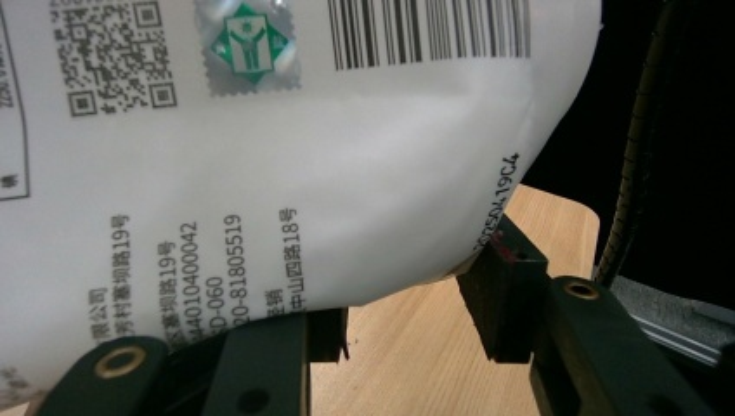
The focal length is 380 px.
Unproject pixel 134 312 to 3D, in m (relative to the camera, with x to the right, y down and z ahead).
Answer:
(-0.038, 0.017, 0.060)

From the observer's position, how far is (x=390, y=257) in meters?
0.068

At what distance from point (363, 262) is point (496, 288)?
0.032m

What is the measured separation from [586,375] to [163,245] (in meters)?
0.070

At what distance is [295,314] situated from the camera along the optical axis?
6.6 centimetres

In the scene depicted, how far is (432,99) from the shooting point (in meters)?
0.064

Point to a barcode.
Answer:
(432, 32)

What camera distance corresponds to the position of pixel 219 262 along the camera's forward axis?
0.062m

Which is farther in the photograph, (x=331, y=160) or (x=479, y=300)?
(x=479, y=300)

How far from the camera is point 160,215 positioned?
0.060 m

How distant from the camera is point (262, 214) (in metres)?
0.062

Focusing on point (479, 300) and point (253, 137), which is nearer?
point (253, 137)

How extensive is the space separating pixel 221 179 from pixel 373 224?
0.086 feet

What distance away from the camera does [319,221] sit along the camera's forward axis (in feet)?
0.207

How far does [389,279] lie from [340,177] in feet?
0.071

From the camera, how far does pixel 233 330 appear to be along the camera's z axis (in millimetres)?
63

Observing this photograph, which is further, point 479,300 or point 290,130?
point 479,300

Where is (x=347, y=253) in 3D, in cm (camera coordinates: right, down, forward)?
(-0.3, 0.8, 6.5)
